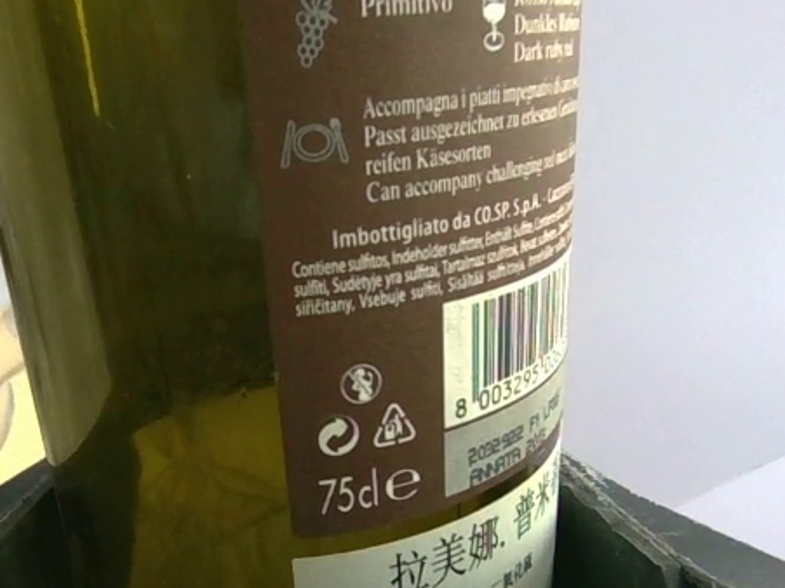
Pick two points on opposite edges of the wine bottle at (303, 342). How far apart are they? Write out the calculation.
Actual span ≈ 6.5 cm
Edges: (23, 342), (564, 342)
Span in the image = 564 − 23 = 541 px
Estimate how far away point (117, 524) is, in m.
0.088
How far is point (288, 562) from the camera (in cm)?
8.1
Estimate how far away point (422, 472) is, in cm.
8.1
